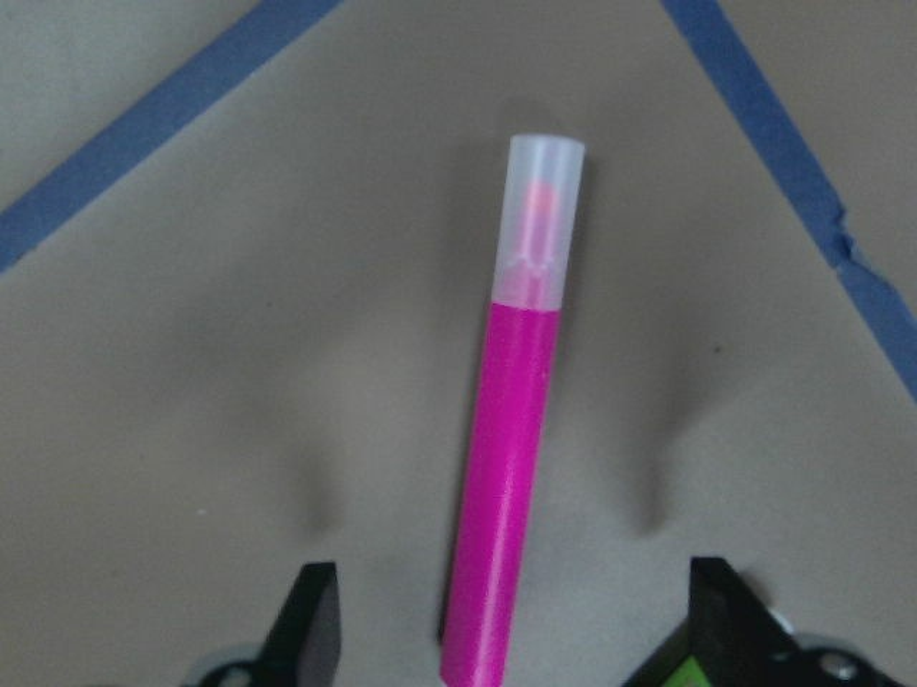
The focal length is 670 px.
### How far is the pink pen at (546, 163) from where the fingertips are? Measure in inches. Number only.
3.8

